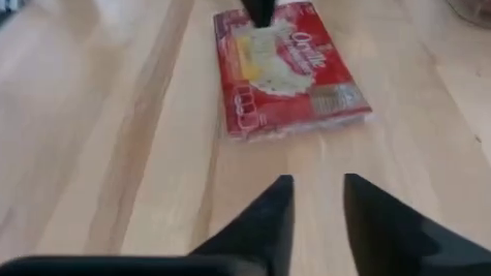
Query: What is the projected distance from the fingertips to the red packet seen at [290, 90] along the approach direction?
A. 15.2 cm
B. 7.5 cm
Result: A.
